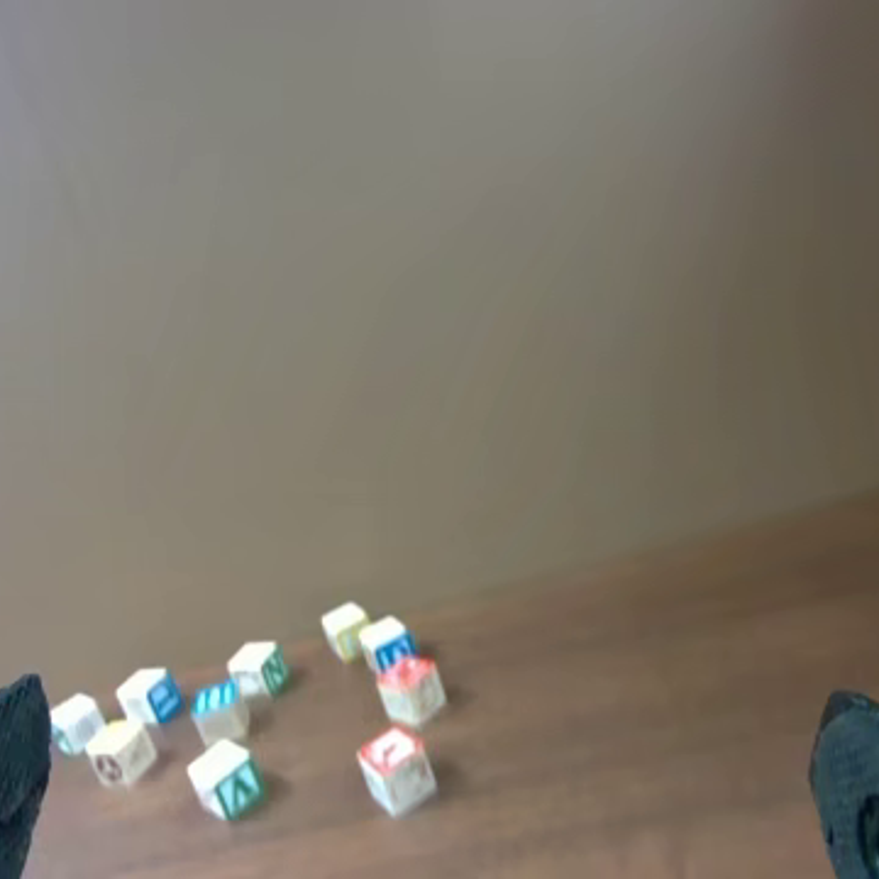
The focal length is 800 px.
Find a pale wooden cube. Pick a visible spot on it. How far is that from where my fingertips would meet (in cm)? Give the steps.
Where the fingertips would meet: at (430, 728), depth ≈ 9.5 cm
Pale wooden cube: at (394, 760), depth ≈ 44.0 cm
Forward = object depth - fingertip depth = 44.0 - 9.5 = 34.5 cm
Right of the fingertips ≈ -2.1 cm
Down from the fingertips ≈ 14.5 cm
Distance = sqrt(forward^2 + right^2 + down^2) = sqrt(34.5^2 + (-2.1)^2 + 14.5^2) = 37.5 cm
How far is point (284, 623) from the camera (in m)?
0.67
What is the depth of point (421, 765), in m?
0.45
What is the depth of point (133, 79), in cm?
54.9
